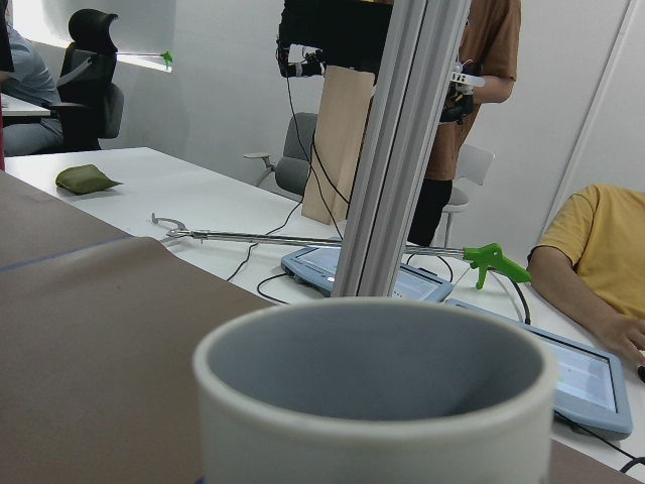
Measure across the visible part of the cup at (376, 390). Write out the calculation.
Real span ≈ 7.9 cm
Endpoints: (199, 390), (553, 390)
Apparent span = 553 - 199 = 354 px
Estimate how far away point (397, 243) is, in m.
0.479
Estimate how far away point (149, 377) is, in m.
0.445
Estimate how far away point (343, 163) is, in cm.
121.0
